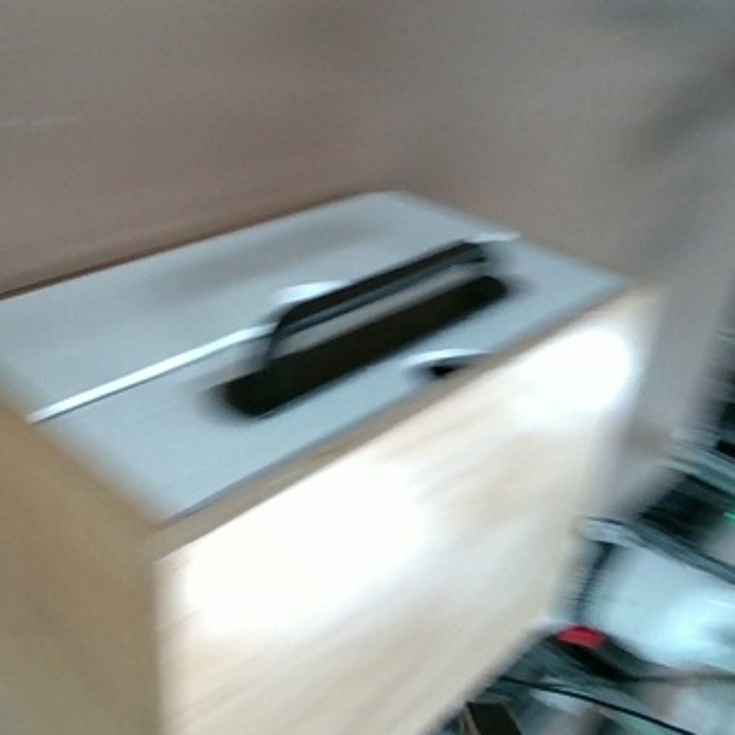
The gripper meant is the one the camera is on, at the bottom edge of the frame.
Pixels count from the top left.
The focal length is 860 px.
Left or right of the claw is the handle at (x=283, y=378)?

Right

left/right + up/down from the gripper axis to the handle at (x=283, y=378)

1.7 cm to the right and 5.1 cm up

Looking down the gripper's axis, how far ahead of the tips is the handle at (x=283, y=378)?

Approx. 19.7 cm

